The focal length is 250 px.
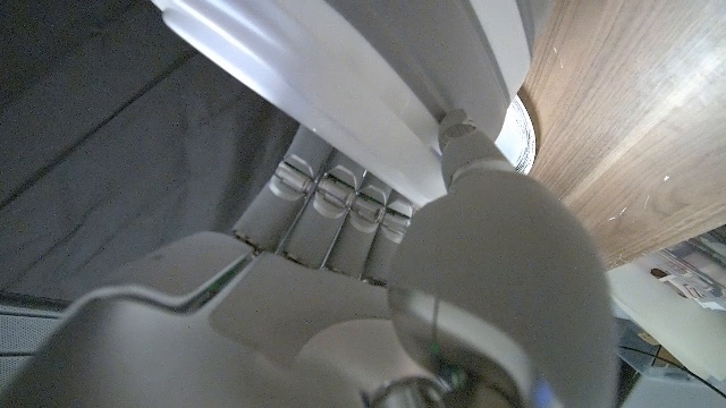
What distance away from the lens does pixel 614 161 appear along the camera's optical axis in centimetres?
30.6

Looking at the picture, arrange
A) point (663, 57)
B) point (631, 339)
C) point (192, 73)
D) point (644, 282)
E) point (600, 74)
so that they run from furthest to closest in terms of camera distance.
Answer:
point (631, 339), point (644, 282), point (192, 73), point (600, 74), point (663, 57)

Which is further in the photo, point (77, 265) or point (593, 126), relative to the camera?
point (77, 265)

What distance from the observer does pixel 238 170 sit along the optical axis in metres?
0.67

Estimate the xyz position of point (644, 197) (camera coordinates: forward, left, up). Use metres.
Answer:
(0.307, -0.338, 0.017)

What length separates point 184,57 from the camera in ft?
1.53

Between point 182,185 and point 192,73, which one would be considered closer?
point 192,73

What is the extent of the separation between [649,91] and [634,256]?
245 mm

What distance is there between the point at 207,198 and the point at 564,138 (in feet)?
2.46

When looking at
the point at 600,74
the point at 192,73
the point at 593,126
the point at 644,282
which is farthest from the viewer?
the point at 644,282

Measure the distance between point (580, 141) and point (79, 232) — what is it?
88.8 cm

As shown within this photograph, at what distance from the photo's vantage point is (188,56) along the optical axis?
18.47 inches

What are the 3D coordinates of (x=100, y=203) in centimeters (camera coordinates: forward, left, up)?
(50.8, 53.9, 1.8)

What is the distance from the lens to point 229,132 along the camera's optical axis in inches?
23.48

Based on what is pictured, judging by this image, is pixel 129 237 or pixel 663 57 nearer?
pixel 663 57

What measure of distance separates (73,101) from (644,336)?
2.48 meters

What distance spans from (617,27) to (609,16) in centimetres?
1.2

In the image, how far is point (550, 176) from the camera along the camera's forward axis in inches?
15.42

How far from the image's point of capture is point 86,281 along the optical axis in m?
0.57

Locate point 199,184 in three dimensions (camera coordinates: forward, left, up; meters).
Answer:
(0.620, 0.414, 0.065)

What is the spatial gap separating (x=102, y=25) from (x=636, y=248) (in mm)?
846

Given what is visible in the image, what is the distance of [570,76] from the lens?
28.2cm

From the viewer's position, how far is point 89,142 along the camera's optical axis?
447 millimetres
